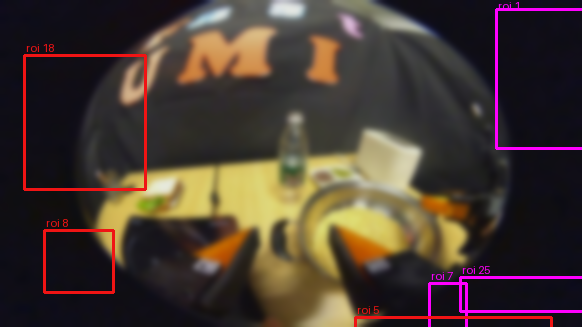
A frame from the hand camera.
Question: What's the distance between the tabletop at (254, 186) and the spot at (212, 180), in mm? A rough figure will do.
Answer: 136

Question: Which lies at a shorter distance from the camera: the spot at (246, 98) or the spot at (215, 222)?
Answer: spot at (215, 222)

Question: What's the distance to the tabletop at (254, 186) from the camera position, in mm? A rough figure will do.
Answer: 385

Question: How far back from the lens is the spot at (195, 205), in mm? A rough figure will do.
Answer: 279

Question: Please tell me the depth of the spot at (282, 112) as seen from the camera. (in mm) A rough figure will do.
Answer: 491

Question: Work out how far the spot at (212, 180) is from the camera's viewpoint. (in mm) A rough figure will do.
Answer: 390

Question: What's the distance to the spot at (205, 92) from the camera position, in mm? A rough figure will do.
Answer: 360

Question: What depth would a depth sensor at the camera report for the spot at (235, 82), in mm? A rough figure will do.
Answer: 380

